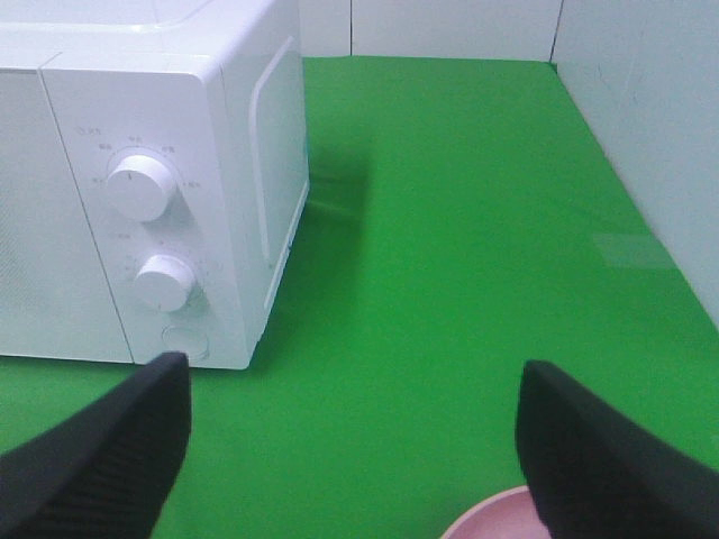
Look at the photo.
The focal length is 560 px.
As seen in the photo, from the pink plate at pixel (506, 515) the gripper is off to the left.
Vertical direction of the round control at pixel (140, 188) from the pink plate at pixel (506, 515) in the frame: up
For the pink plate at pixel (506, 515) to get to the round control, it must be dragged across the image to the left.
